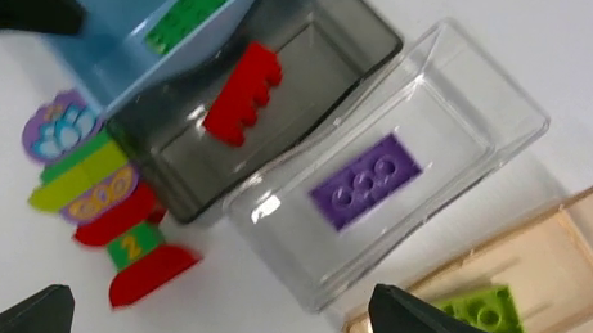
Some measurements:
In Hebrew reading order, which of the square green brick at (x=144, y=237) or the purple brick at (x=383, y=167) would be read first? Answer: the purple brick
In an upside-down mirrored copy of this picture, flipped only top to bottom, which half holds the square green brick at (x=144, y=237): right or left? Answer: left
